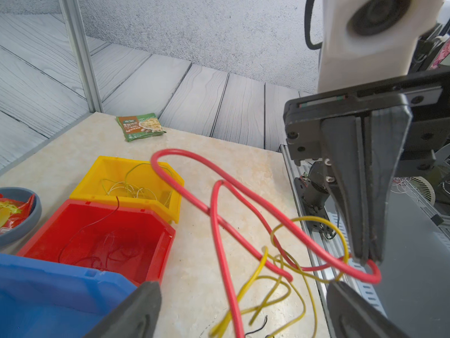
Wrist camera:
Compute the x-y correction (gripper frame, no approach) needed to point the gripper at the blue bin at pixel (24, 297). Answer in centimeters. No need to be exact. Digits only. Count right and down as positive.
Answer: (-29, 16)
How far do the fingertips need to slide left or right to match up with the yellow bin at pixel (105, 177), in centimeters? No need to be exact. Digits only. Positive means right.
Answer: -28
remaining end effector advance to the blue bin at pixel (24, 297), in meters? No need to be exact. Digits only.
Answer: 0.10
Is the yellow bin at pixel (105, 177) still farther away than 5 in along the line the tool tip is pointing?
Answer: Yes.
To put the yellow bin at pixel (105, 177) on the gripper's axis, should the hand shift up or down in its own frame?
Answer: down
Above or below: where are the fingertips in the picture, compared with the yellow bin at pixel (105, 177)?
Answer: Below.
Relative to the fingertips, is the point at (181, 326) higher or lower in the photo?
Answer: Lower.
